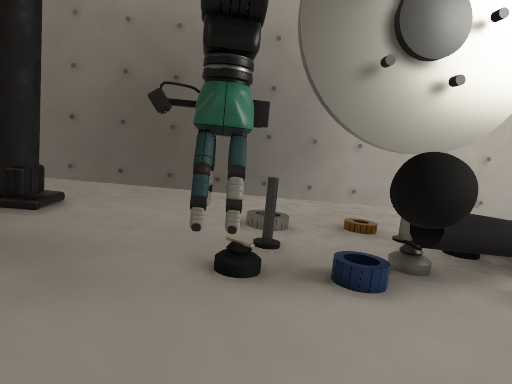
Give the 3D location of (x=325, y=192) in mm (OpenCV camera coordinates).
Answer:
(443, 3, 2265)

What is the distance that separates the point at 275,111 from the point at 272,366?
6.482 feet

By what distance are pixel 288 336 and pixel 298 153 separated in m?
1.915

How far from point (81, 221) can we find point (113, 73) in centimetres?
161.6

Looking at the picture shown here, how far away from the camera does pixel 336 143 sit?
7.308 feet

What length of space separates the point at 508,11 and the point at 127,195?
1.387 metres

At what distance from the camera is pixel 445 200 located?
16.34 inches

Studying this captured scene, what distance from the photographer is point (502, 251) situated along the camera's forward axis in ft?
1.643

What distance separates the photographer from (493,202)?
236.8 centimetres

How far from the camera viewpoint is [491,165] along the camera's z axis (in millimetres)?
2331

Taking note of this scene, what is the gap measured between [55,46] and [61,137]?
1.678 feet

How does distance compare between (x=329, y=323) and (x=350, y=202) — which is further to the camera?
(x=350, y=202)

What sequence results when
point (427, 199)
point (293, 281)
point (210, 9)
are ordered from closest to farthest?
point (210, 9), point (427, 199), point (293, 281)

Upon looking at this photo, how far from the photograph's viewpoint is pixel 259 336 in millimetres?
349

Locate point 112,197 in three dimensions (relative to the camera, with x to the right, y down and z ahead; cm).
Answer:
(-40.6, 1.6, 100.4)

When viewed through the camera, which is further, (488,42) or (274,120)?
(274,120)

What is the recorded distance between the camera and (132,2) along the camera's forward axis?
202.0cm

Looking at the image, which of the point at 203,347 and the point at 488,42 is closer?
the point at 203,347

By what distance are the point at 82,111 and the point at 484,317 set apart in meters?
2.181

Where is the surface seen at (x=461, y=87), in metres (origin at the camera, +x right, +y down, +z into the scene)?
(0.746, -0.380, 1.290)

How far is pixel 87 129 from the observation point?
82.47 inches

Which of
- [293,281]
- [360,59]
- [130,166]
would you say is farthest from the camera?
[130,166]

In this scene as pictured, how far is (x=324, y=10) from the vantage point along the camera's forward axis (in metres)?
1.214
